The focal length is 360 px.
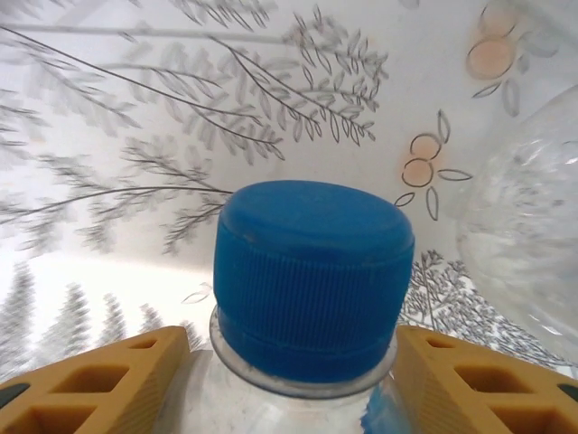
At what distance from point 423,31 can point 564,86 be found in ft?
0.145

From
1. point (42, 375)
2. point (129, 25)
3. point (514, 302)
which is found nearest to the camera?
point (42, 375)

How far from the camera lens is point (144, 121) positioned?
105mm

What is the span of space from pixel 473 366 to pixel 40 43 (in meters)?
0.136

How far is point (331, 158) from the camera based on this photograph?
10.8 centimetres

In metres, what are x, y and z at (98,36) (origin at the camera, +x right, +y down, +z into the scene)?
(-0.054, -0.050, 0.099)

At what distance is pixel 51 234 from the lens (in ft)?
0.381

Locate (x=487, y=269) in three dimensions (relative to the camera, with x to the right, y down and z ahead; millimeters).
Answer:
(65, 18, 117)

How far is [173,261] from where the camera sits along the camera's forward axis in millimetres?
118

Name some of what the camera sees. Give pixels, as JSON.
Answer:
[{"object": "blue cap", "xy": [312, 271]}]

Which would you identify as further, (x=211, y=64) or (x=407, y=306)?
(x=407, y=306)

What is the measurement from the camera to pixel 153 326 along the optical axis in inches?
4.94

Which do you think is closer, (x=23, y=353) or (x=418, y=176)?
(x=418, y=176)

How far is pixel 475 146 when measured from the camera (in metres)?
0.106

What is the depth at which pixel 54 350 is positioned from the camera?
0.423 feet

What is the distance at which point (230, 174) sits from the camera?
4.31 inches

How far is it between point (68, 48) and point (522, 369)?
0.449ft
